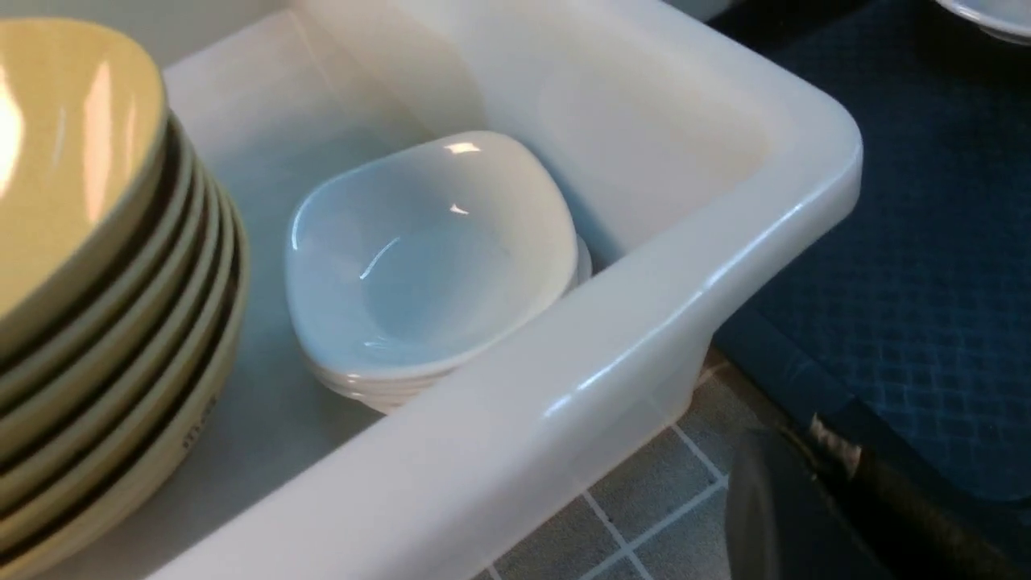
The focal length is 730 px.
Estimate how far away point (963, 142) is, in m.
0.384
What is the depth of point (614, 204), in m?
0.308
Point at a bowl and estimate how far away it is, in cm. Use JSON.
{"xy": [431, 240], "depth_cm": 34.4}
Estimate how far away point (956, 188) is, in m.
0.367
